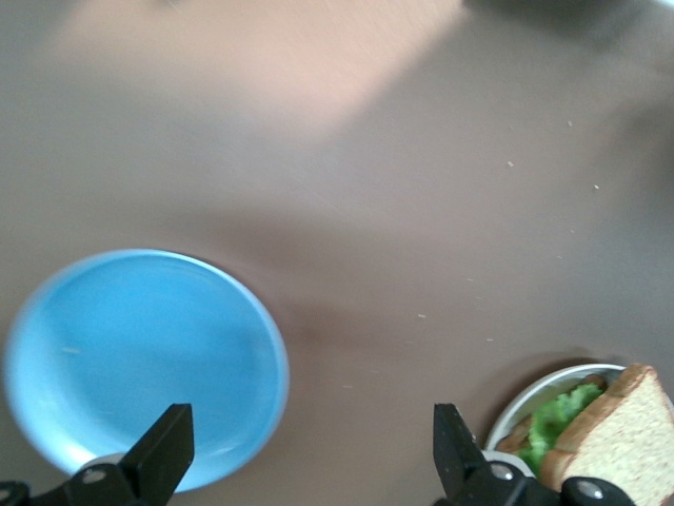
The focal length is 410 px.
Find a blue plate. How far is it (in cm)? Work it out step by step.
Pixel: (134, 332)
Edge pixels: (8, 345), (287, 389)
Size in pixels = √((287 - 8)² + (389 - 345)²) = 282 px
Physical size ≈ 20.6 cm
Depth = focal length × physical size / size in pixels = 410 × 20.6 / 282 = 30.0 cm
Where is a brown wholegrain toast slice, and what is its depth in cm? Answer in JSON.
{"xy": [618, 442], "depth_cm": 34.8}
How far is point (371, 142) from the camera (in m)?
0.326
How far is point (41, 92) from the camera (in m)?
0.288
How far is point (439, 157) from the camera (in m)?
0.335
